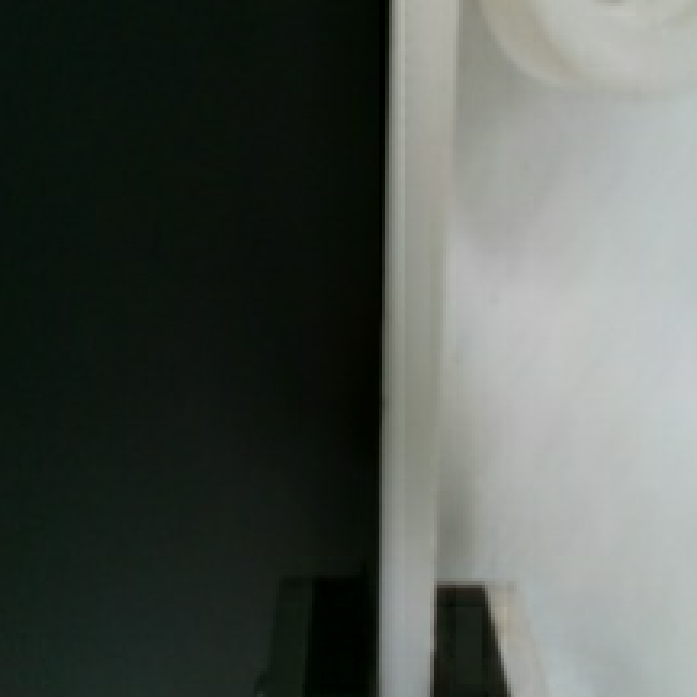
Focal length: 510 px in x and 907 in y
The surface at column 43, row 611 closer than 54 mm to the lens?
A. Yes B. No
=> B.
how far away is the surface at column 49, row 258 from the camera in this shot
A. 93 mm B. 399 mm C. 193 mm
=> A.
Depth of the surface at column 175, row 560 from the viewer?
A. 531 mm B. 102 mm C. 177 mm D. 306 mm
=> B.
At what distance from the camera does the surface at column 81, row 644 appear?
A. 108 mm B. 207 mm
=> A.
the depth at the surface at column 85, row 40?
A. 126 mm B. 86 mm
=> B.
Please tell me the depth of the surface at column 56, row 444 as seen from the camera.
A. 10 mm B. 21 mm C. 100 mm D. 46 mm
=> C.
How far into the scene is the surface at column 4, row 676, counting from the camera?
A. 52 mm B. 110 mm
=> B.
